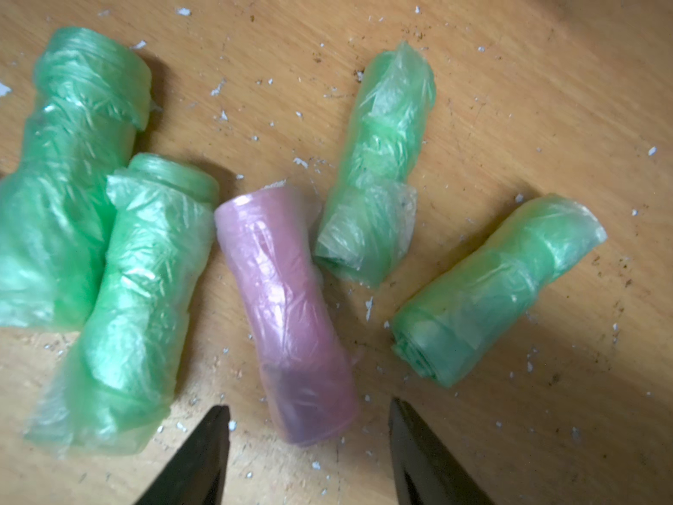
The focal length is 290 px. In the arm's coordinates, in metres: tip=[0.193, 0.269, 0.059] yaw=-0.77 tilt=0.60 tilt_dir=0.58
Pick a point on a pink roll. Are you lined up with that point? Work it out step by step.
Pink roll: at (307, 380)
Where the gripper would land if lowered vertically: (296, 397)
Error right in the picture ≈ 0.004 m
Error up in the picture ≈ 0.006 m
Picture right, in the arm's axes = (cos(yaw), sin(yaw)) = (cos(-0.77), sin(-0.77)) = (0.718, -0.696)
Picture up, in the arm's axes = (-sin(yaw), cos(yaw)) = (0.696, 0.718)
Move = error right × picture right + error up × picture up = 0.004 × (0.718, -0.696) + 0.006 × (0.696, 0.718) = (0.007, 0.002) m
Goal = tip + move = (0.193, 0.269) + (0.007, 0.002) = (0.200, 0.271) m
Distance to move = √(0.007² + 0.002²) = 0.007 m
Lined up (within 0.02 m)? 0.007 < 0.02, so yes
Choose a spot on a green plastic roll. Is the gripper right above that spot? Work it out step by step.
Green plastic roll: at (450, 323)
Where the gripper would land if lowered vertically: (296, 397)
Error right in the picture ≈ 0.071 m
Error up in the picture ≈ 0.027 m
Picture right, in the arm's axes = (cos(yaw), sin(yaw)) = (cos(-0.77), sin(-0.77)) = (0.718, -0.696)
Picture up, in the arm's axes = (-sin(yaw), cos(yaw)) = (0.696, 0.718)
Move = error right × picture right + error up × picture up = 0.071 × (0.718, -0.696) + 0.027 × (0.696, 0.718) = (0.070, -0.030) m
Goal = tip + move = (0.193, 0.269) + (0.070, -0.030) = (0.263, 0.239) m
Distance to move = √(0.070² + (-0.030)²) = 0.076 m
Lined up (within 0.02 m)? 0.076 ≥ 0.02, so no
